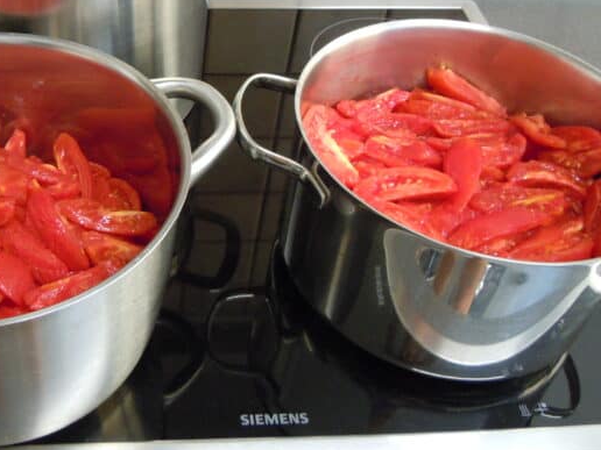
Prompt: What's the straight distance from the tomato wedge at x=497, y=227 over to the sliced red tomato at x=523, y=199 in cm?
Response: 4.0cm

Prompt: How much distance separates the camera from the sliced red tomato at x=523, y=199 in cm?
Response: 81.3cm

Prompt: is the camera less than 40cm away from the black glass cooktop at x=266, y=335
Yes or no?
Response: no

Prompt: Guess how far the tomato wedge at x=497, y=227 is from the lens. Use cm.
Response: 78.6cm

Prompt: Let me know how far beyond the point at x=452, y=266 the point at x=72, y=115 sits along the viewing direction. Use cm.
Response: 13.4cm

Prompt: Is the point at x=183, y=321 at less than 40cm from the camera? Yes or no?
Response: no

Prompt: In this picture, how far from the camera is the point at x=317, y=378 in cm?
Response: 79.2cm

